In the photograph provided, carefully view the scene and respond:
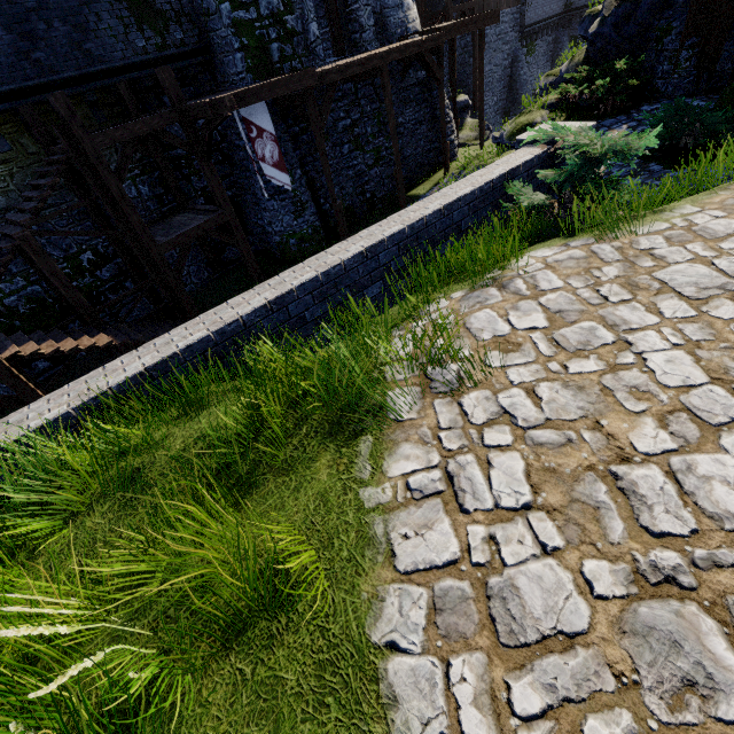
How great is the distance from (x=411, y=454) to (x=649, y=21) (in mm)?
18114

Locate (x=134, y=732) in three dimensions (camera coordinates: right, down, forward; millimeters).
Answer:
(-1010, 1588, 1596)

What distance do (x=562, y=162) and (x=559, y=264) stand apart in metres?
4.17

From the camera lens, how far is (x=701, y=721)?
50.5 inches

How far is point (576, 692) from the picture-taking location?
4.61 feet

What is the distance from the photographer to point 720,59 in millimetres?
11242

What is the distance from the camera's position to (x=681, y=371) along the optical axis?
93.2 inches

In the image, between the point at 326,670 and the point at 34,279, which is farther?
the point at 34,279

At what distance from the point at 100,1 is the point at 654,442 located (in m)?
17.8

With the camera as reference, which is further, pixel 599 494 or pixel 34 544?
pixel 34 544

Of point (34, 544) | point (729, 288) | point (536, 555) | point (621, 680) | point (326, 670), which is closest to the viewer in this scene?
point (621, 680)

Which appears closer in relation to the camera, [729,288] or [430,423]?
[430,423]

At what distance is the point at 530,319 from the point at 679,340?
0.98 meters

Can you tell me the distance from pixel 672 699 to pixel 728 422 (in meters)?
1.46

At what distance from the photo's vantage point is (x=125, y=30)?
11.9 meters

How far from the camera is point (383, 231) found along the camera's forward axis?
17.0 feet

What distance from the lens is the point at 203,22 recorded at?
44.0 ft

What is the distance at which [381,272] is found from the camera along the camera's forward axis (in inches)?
207

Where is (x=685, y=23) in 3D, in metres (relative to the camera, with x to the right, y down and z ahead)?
(9.38, -10.13, 10.82)

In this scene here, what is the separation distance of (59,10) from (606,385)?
17.0 meters

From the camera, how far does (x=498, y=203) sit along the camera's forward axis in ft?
20.3

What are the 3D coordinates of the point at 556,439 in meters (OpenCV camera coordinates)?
(1.13, 0.43, 2.19)

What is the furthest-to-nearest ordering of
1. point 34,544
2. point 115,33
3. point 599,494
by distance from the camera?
point 115,33 → point 34,544 → point 599,494
